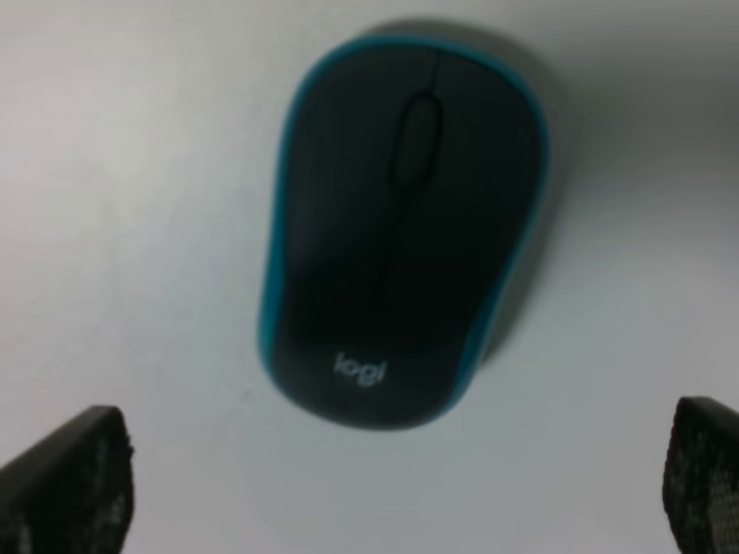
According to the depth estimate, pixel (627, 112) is 6 inches from the camera.
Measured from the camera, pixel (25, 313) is 8 inches away.
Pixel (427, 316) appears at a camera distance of 6 inches.
